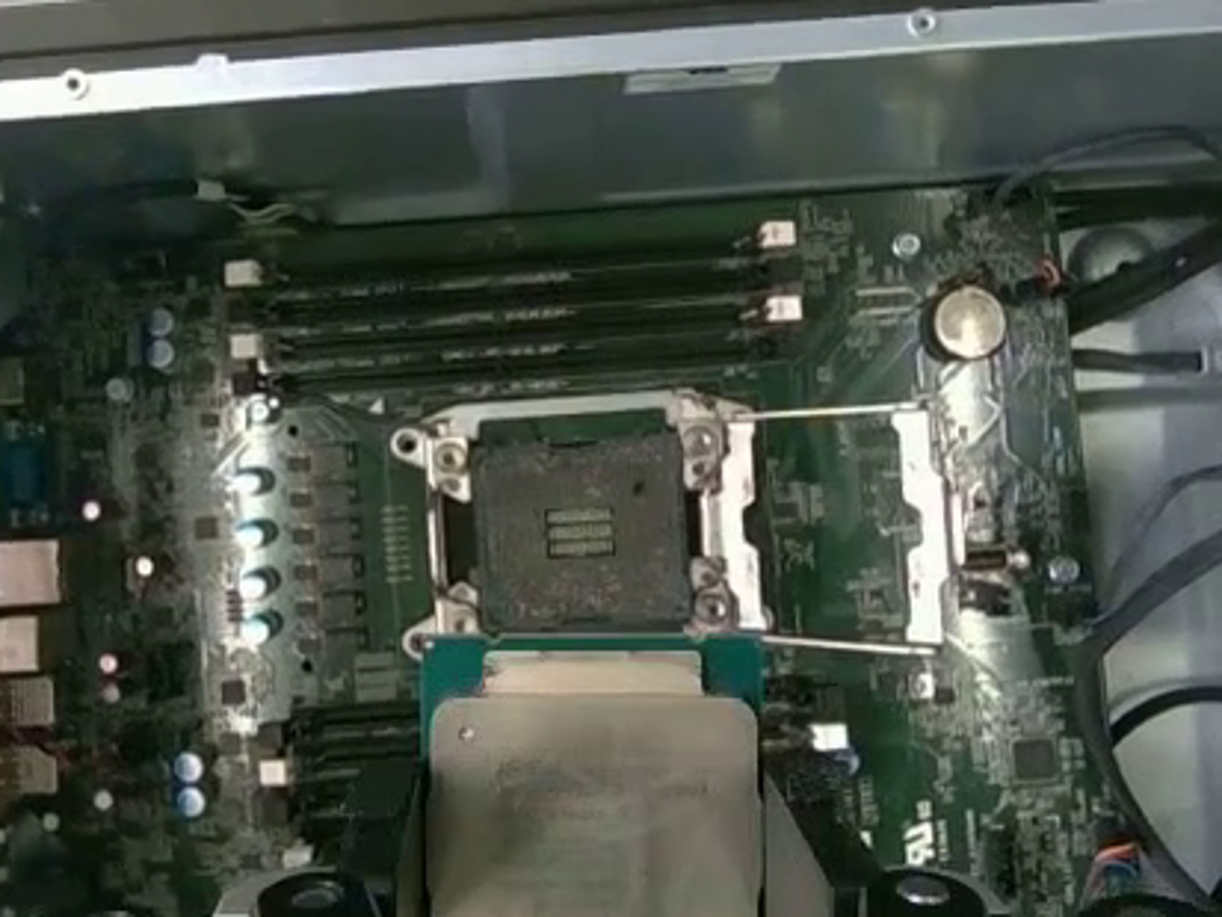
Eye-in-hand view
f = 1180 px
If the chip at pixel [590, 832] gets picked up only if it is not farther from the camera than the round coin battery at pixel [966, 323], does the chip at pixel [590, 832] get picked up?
yes
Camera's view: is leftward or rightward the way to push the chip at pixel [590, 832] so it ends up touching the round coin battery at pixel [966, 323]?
rightward
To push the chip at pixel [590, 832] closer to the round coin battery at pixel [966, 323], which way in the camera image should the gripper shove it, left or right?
right
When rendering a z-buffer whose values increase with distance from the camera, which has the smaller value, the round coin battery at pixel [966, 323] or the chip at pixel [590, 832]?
the chip
